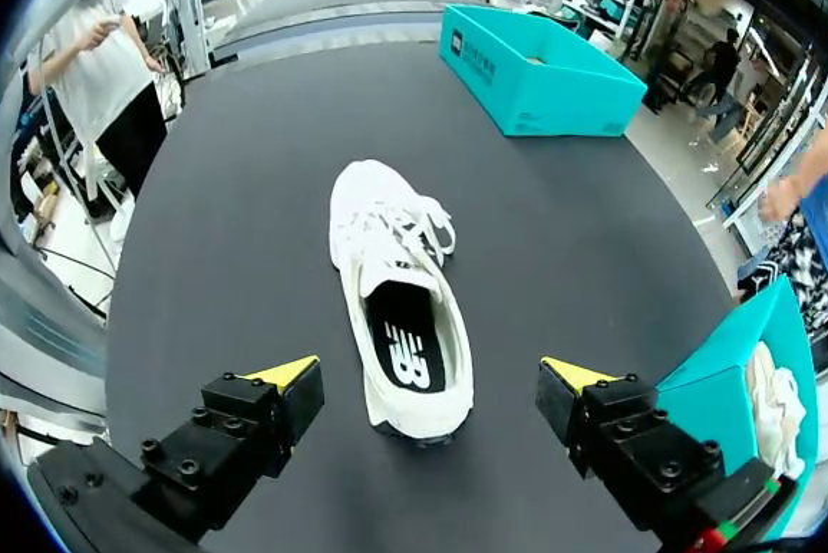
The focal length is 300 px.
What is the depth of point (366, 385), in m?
0.245
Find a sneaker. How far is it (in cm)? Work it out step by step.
Location: (388, 252)
Edges: (347, 308), (453, 294)
Span in pixels = √((453 - 347)² + (308 - 294)²) = 107 px
Real span ≈ 7.4 cm
Depth = focal length × real span / span in pixels = 300 × 7.4 / 107 = 20.7 cm
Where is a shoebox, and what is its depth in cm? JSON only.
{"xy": [537, 78], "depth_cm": 36.3}
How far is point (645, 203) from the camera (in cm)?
42.2
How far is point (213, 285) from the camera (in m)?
0.283
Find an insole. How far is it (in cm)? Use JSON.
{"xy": [401, 315], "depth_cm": 24.9}
